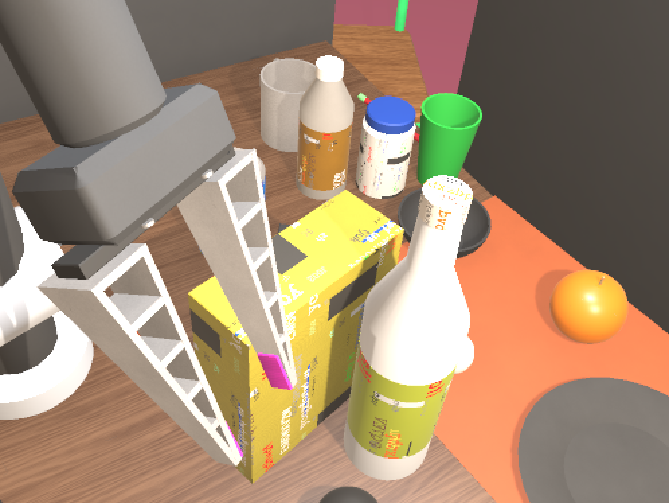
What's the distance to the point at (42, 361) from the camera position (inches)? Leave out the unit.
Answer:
25.0
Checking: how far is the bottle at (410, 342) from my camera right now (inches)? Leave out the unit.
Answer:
18.9
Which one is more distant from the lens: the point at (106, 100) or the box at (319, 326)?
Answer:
box at (319, 326)
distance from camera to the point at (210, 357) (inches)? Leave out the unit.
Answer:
20.5
